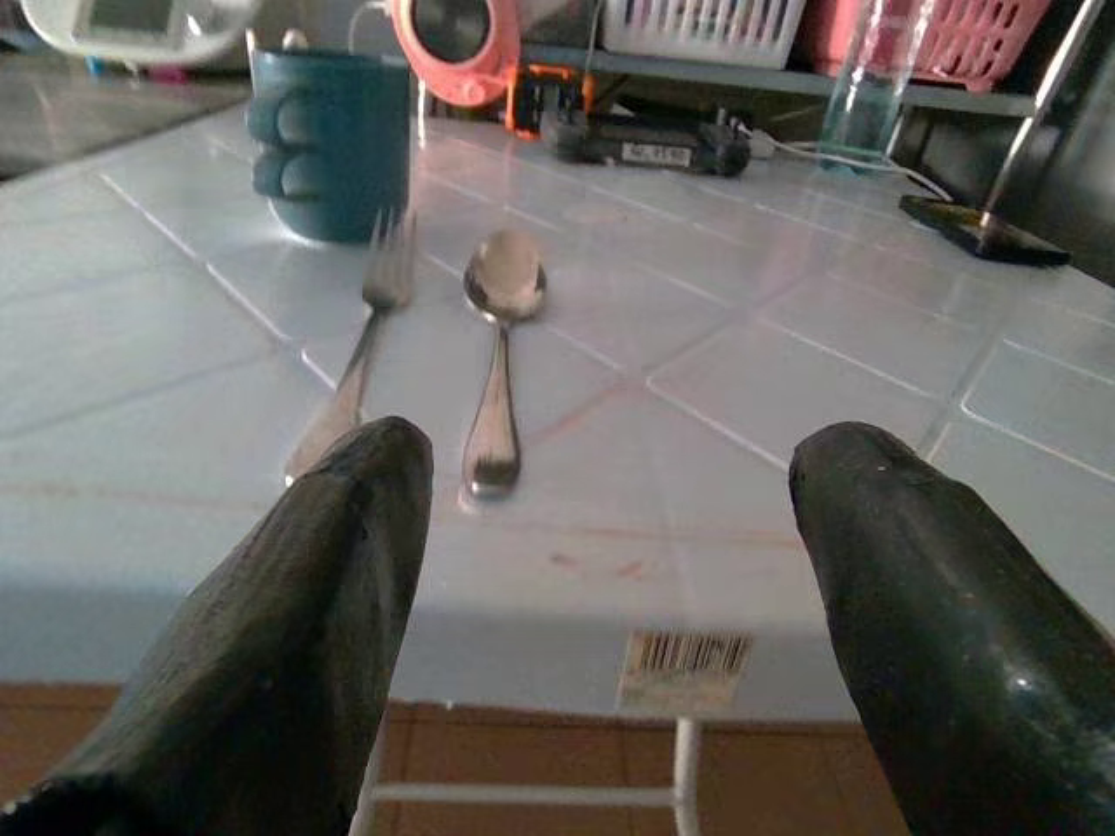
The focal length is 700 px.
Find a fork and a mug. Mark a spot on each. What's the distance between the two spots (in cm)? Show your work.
Fork: at (389, 274), depth ≈ 32.2 cm
Mug: at (326, 112), depth ≈ 32.7 cm
Difference across the image ≈ 8.2 cm
Depth difference = 32.7 - 32.2 = 0.5 cm
Distance = √(difference across the image² + depth difference²) = √(8.2² + 0.5²) = 8.2 cm
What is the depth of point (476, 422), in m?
0.218
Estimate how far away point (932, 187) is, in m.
0.658
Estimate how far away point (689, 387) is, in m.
0.256
